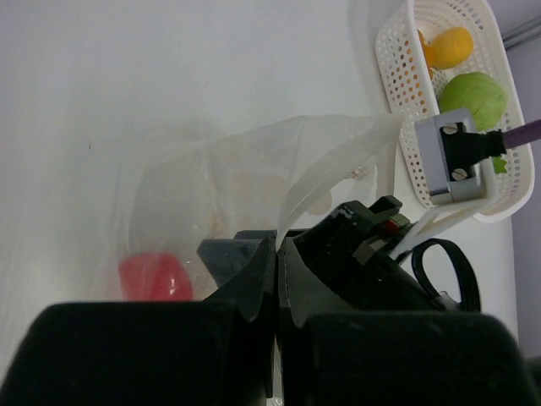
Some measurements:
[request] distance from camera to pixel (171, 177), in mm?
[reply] I'd say 323 millimetres.
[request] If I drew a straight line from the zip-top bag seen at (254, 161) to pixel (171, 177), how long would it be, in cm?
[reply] Around 9.6 centimetres, point to point.
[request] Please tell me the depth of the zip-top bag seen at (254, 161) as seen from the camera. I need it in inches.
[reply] Somewhere near 14.6 inches.
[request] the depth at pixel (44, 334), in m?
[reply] The camera is 0.033 metres from pixel (44, 334).
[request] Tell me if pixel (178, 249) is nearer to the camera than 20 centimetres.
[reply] No
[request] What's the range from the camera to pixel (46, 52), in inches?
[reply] It's about 11.1 inches away.
